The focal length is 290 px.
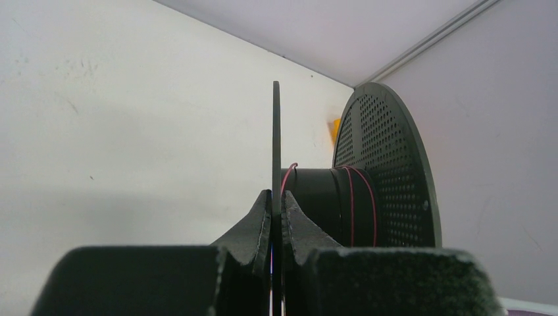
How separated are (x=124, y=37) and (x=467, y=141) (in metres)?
0.860

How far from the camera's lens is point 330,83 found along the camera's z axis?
0.958 m

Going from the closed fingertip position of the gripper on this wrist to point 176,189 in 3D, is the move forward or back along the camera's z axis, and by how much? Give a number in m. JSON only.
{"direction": "forward", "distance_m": 0.346}

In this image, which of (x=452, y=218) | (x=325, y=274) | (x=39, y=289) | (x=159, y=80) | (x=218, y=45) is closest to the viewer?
(x=325, y=274)

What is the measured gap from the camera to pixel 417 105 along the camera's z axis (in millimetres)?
885

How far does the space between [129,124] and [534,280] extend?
35.66 inches

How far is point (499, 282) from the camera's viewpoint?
68.2cm

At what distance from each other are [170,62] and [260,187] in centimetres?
32.1

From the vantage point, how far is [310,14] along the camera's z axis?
2.385 feet

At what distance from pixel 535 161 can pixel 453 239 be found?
10.66 inches

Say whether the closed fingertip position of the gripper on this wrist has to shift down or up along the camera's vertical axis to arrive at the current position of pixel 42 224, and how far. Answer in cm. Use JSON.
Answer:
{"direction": "down", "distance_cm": 6.4}

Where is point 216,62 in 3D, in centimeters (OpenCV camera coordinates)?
(-15.6, -23.2, 67.2)

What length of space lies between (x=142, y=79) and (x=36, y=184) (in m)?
0.250

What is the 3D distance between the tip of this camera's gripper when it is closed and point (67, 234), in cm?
37.7

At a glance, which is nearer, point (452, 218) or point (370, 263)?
point (370, 263)

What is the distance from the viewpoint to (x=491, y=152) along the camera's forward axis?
2.394 feet

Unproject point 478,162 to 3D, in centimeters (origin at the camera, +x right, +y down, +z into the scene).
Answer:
(51.7, 0.5, 74.8)

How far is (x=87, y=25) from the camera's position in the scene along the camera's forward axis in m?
0.510

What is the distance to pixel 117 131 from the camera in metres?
0.471

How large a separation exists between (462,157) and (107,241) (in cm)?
84.2

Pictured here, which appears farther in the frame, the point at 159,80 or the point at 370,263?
the point at 159,80

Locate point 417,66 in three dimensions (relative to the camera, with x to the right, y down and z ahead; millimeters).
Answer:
(426, -298, 898)

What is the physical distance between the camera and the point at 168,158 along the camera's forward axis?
50.8cm

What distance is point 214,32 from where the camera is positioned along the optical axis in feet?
2.324

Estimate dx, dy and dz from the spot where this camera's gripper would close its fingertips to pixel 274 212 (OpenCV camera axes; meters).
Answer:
(-0.002, 0.001, -0.040)

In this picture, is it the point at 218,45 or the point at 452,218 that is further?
the point at 452,218

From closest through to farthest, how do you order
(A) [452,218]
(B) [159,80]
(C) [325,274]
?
(C) [325,274], (B) [159,80], (A) [452,218]
